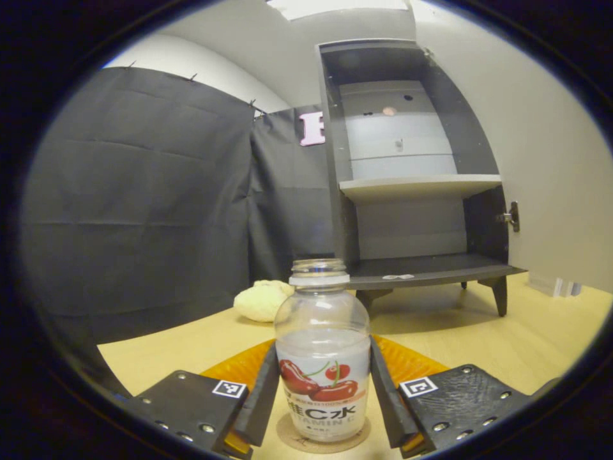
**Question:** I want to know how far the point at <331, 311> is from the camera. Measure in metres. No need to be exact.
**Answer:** 0.11 metres.

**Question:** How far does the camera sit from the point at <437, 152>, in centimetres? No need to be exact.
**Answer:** 44 centimetres.

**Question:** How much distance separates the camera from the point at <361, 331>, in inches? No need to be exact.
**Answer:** 4 inches.

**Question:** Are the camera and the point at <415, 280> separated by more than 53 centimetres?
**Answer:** No.

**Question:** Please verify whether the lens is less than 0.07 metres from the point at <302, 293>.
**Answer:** No.

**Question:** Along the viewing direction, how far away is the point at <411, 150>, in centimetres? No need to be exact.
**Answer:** 47 centimetres.

